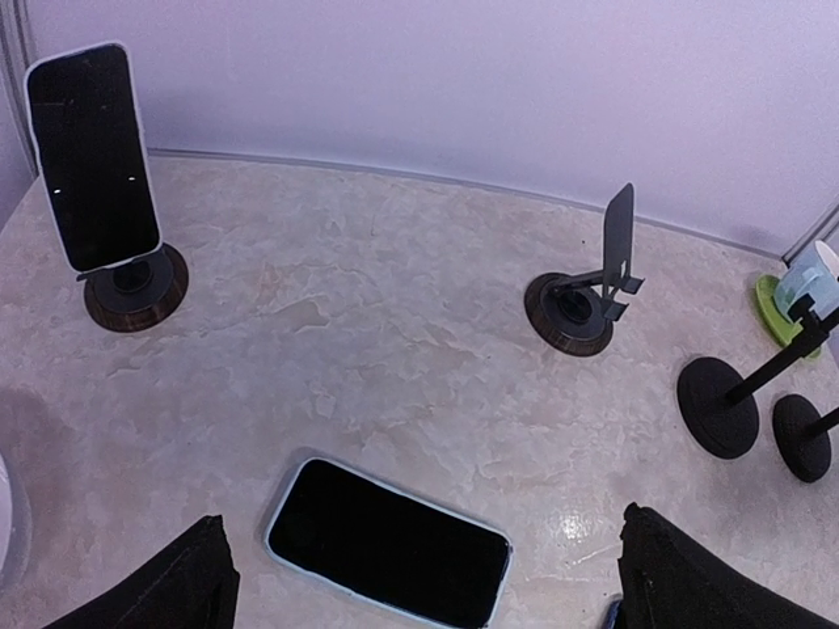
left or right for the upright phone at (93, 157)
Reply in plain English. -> Easy: left.
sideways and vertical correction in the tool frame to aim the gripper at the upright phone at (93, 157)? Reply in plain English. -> Go 20.7 centimetres left and 7.5 centimetres up.
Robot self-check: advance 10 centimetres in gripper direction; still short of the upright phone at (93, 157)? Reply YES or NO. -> YES
